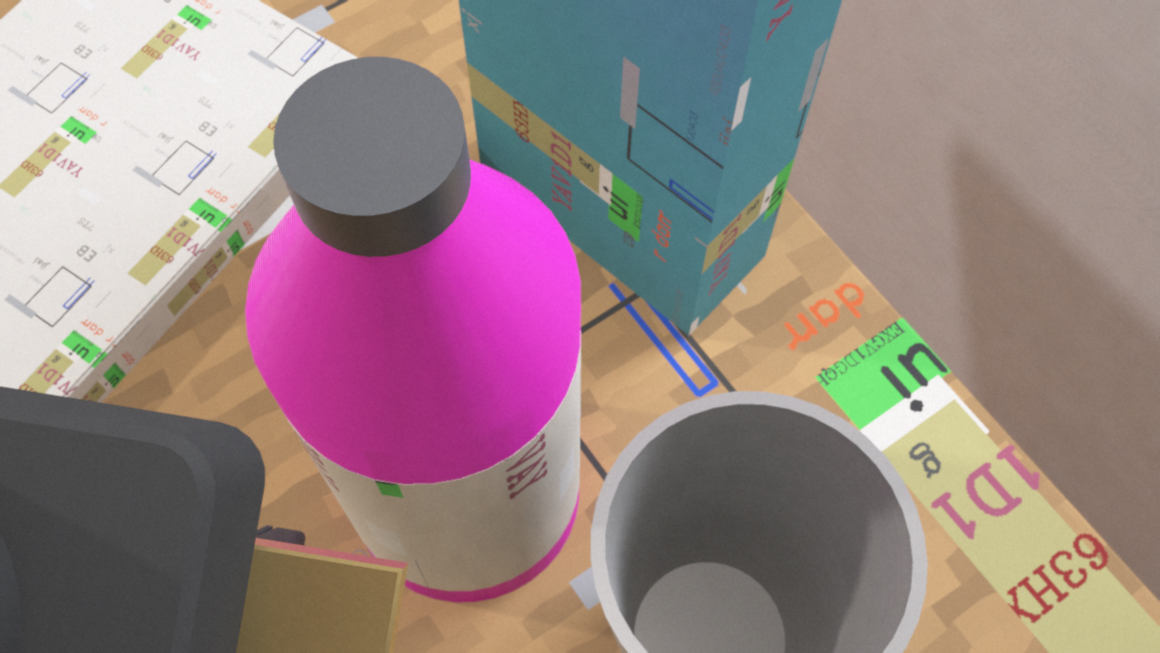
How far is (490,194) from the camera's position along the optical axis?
0.701 ft

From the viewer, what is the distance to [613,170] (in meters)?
0.33

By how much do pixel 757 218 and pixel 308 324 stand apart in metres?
0.17

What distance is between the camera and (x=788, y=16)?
0.25 metres

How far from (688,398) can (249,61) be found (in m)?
0.19

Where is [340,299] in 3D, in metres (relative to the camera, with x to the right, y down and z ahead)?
(-0.041, -0.005, 0.203)

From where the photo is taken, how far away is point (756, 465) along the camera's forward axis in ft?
0.92

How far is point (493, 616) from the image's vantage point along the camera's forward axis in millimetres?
336

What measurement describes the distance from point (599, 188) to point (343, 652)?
0.688 feet

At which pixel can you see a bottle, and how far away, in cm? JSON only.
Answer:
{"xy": [421, 332], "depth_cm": 20.6}

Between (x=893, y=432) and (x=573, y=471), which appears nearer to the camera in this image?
(x=573, y=471)

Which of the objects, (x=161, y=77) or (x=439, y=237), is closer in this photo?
(x=439, y=237)

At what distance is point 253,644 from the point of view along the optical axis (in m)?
0.15

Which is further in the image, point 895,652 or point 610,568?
point 610,568

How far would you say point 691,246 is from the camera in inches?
12.89

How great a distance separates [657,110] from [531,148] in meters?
0.08

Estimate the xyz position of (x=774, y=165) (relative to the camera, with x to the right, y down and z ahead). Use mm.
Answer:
(53, -44, 321)

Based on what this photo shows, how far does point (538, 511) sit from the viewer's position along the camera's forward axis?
0.29 metres
